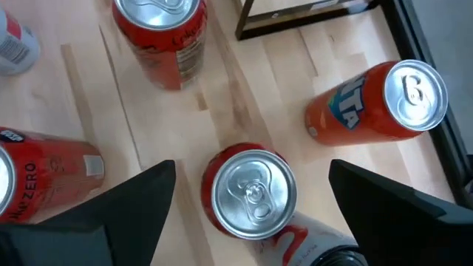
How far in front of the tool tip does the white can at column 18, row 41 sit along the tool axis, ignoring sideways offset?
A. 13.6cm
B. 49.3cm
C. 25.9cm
A.

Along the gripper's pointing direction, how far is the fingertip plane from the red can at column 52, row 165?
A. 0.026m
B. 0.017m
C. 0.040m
C.

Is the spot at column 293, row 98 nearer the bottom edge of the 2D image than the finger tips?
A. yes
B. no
B.

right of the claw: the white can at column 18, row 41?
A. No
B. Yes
A.

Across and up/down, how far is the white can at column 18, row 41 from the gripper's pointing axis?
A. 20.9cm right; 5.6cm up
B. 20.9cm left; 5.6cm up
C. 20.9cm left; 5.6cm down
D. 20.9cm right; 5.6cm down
B.

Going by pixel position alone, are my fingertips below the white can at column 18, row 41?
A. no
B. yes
B.

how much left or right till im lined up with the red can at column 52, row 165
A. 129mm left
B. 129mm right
A.

